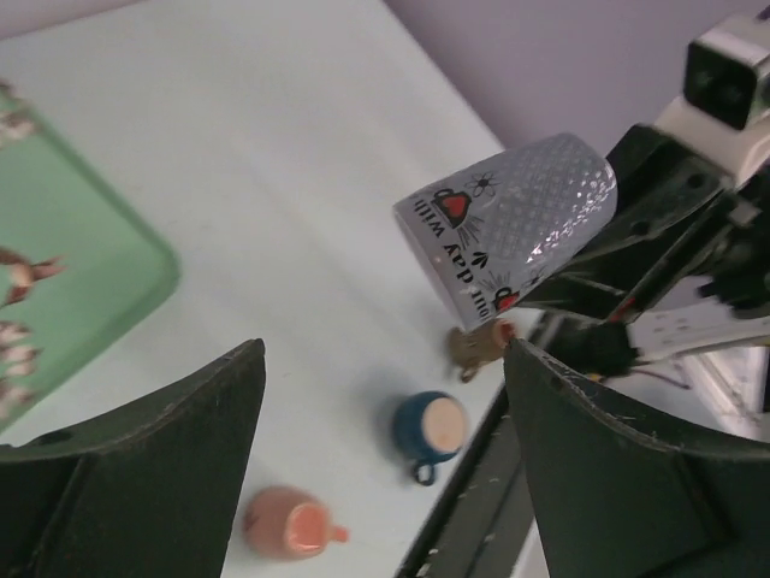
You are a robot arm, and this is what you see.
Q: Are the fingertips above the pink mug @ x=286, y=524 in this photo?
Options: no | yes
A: yes
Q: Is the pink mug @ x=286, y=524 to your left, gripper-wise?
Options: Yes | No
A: Yes
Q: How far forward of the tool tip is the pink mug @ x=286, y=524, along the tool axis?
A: 0.021m
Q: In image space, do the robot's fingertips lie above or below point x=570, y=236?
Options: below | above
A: below
